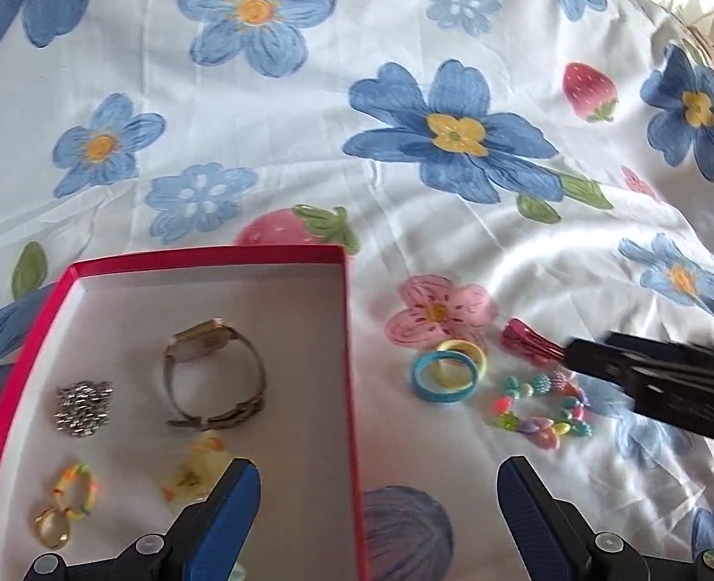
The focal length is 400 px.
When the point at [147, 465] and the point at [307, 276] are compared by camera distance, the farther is the point at [307, 276].
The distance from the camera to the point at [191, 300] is ten inches.
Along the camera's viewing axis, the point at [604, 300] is eleven inches out.
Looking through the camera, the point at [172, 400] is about eight inches away.
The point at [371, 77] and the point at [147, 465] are eighteen inches apart.
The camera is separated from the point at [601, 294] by eleven inches.
